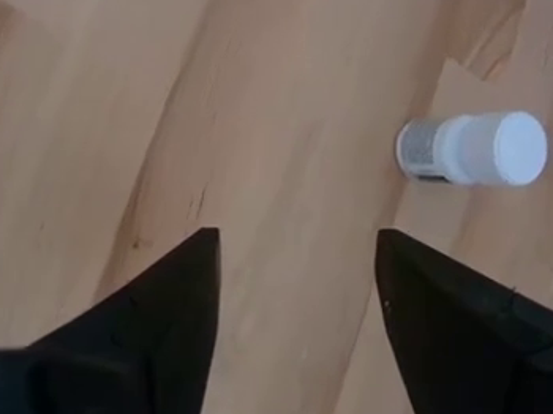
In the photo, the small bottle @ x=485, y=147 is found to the right of the gripper.
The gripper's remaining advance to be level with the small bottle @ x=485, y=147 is 5 in.
